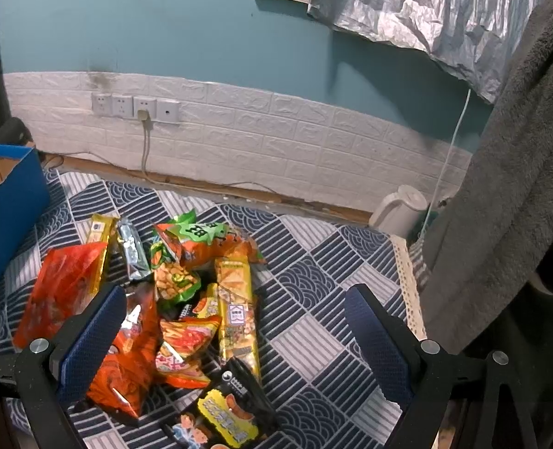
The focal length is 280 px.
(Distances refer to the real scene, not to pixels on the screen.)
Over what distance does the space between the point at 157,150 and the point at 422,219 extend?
963mm

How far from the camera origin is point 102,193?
40.6 cm

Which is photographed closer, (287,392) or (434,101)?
(287,392)

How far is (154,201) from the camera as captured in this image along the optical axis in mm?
426

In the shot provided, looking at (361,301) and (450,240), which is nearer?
(361,301)

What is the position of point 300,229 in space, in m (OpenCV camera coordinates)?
(0.040, 0.009, 0.470)

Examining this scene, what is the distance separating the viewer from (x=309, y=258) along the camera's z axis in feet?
1.468

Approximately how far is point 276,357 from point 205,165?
78.7 cm

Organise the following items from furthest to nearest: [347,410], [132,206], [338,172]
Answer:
[338,172] > [132,206] > [347,410]

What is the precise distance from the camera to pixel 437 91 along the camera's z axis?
0.739 meters

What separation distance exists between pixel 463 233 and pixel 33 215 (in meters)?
0.656

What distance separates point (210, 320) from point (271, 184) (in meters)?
0.780

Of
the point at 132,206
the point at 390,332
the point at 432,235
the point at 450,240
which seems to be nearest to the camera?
the point at 390,332

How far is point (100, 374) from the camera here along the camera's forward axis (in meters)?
0.188

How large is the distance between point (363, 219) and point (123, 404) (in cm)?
105.0

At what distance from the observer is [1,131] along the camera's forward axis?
684 mm

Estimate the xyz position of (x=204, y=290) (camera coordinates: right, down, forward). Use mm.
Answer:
(-89, 84, 345)

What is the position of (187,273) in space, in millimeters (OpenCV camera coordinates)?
(-105, 59, 325)

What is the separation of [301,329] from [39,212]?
1.504ft

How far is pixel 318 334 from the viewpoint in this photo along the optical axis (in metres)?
0.368

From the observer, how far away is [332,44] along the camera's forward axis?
2.211ft

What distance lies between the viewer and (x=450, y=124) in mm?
816

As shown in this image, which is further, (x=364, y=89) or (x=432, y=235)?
(x=364, y=89)
